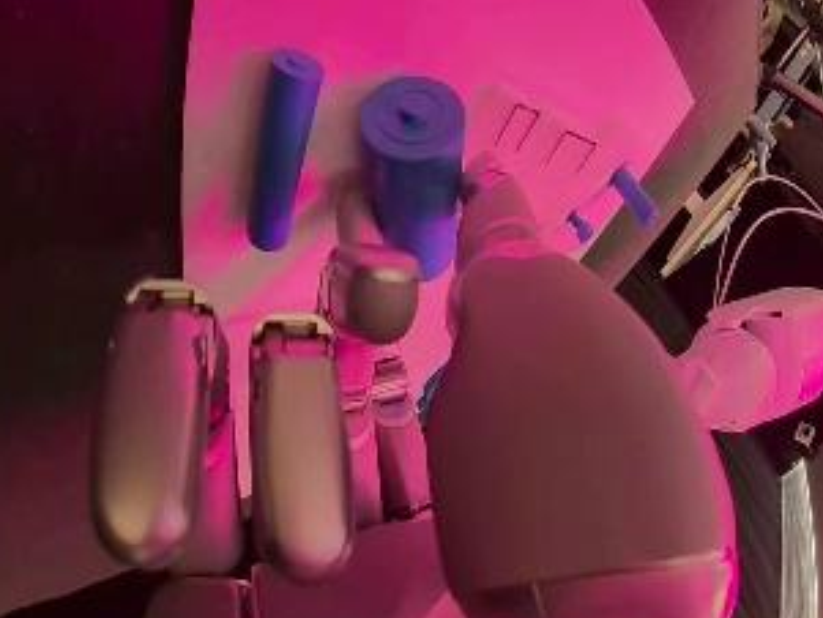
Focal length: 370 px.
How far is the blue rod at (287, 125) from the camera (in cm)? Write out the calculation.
Physical size: about 4.9 cm
Opposite edges: (269, 251), (298, 53)
Size in pixels = sqrt((298 - 269)^2 + (251 - 53)^2) = 200 px
Distance = focal length * physical size / size in pixels = 370 * 4.9 / 200 = 9.1 cm
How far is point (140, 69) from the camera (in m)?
0.07
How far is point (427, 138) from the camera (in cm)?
11.1
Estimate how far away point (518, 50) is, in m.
0.13
